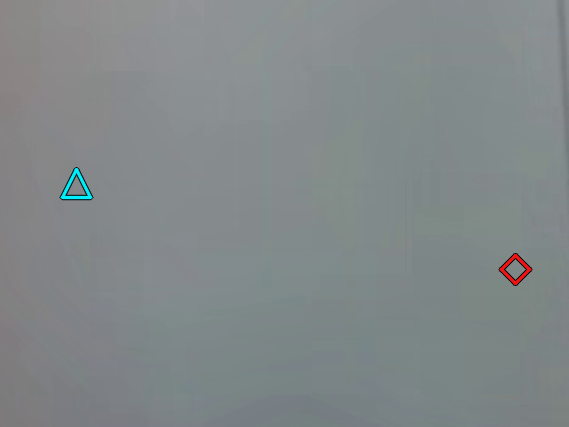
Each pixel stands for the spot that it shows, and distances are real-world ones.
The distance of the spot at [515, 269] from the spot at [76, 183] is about 27.0 centimetres.
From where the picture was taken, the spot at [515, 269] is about 57.1 centimetres away.
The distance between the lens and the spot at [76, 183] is 40.9 centimetres.
